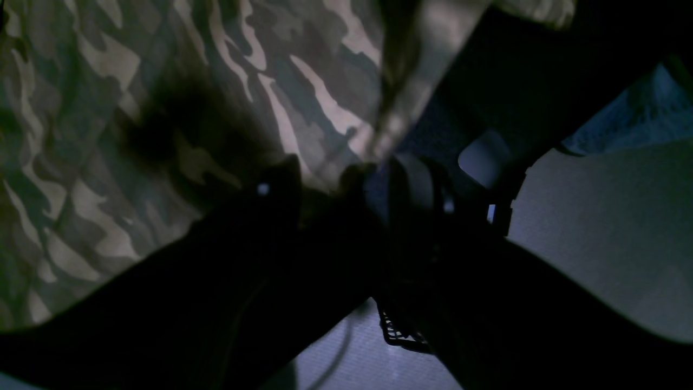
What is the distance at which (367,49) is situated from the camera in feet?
0.528

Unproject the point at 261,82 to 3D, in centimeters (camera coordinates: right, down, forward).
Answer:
(-5.0, -6.4, 16.2)

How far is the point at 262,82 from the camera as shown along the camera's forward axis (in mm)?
162

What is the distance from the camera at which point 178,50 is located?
0.158m

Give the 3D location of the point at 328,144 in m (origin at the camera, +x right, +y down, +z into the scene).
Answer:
(-0.013, -0.029, 0.160)

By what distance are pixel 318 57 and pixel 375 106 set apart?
4.2 centimetres

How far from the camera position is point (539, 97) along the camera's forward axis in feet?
0.557

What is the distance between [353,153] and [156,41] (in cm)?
12.3

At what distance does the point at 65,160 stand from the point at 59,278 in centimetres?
6.5

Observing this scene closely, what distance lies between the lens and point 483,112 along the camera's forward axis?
16.8 centimetres

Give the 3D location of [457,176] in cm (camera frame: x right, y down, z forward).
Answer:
(6.0, -1.2, 16.8)

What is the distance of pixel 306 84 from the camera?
0.534 ft

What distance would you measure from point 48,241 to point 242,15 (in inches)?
6.40

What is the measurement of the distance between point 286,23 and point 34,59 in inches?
5.52

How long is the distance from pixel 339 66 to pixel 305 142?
0.046 m

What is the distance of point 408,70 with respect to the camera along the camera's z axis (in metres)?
0.157

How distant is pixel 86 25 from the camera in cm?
15.8

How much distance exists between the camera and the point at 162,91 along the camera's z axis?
15.9cm
